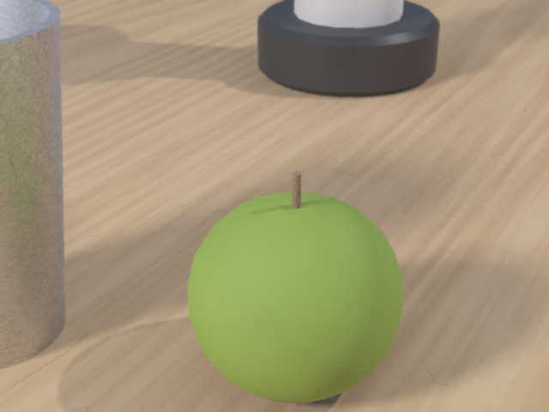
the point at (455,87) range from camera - 487 mm
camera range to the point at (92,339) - 269 mm
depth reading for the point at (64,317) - 276 mm
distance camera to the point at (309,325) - 210 mm
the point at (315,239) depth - 216 mm
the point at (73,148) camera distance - 406 mm
